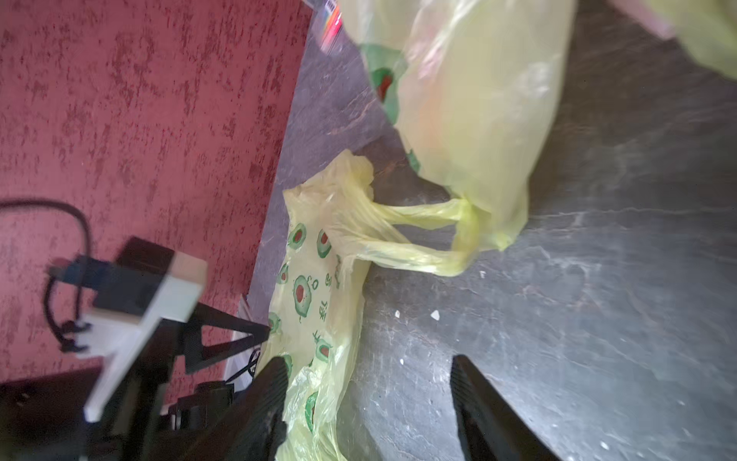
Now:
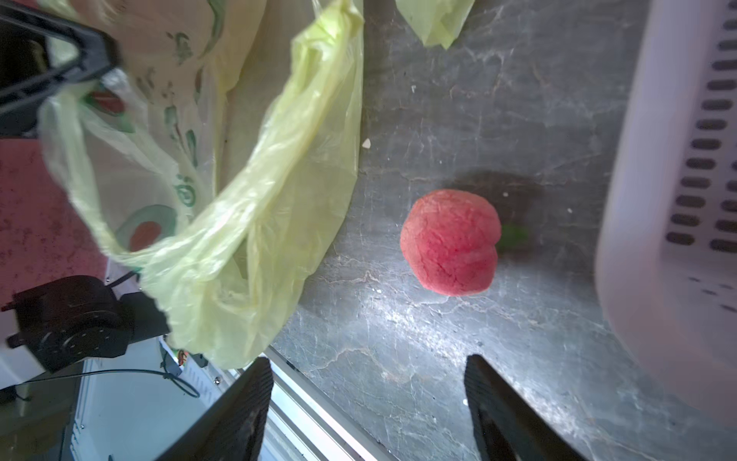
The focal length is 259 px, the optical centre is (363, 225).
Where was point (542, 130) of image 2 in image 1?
[652, 381]
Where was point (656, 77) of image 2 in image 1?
out of view
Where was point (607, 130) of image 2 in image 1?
out of view
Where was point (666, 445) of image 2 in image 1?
out of view
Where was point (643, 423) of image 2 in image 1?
out of view
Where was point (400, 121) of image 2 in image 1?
[469, 304]
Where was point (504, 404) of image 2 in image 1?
on the gripper
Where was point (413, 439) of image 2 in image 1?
out of view
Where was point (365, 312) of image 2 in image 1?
out of view
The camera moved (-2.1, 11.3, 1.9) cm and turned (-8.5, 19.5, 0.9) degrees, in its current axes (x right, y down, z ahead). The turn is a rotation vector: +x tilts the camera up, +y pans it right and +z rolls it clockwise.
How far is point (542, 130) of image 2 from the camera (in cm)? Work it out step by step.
Same point in image 1: (652, 381)
Lens distortion: small, but non-square pixels can throw off triangulation
Depth ≈ 17.7 cm
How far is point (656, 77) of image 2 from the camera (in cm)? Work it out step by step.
Same point in image 1: out of view, so can't triangulate
Depth ≈ 15.0 cm
